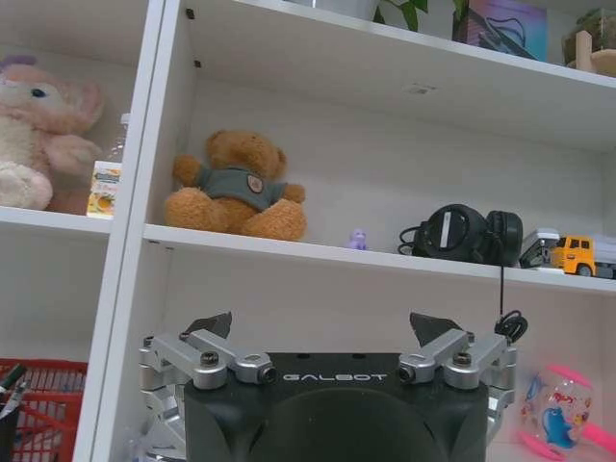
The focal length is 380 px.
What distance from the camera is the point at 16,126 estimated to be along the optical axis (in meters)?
0.558

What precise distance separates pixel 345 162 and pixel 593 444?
0.802 m

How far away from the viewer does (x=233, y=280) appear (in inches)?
28.46

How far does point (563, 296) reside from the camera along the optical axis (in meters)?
0.844

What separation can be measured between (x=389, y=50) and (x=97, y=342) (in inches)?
23.11

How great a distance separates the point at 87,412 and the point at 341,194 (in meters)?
0.552

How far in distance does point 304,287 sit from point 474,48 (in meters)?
0.505

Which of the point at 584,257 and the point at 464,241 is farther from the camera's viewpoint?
the point at 584,257

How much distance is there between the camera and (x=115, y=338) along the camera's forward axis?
1.475 ft

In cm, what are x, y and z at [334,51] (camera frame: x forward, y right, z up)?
(61.2, 5.0, 29.7)

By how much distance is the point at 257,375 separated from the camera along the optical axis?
0.121 meters

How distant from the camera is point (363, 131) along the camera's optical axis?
0.794m

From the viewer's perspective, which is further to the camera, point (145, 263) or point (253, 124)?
point (253, 124)

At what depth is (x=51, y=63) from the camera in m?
0.690

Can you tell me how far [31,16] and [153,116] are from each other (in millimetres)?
332

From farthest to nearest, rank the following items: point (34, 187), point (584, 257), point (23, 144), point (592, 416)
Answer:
point (592, 416), point (584, 257), point (23, 144), point (34, 187)

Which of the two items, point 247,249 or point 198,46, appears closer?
point 247,249

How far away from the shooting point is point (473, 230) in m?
0.573

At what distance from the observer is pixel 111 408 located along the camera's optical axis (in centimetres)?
44.0

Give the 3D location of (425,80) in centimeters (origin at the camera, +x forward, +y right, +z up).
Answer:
(66.9, 21.8, 27.4)

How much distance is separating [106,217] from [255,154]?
25.3cm

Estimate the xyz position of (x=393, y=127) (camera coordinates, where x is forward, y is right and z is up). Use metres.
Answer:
(0.808, 0.192, 0.228)

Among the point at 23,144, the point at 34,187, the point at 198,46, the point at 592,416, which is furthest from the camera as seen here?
the point at 592,416
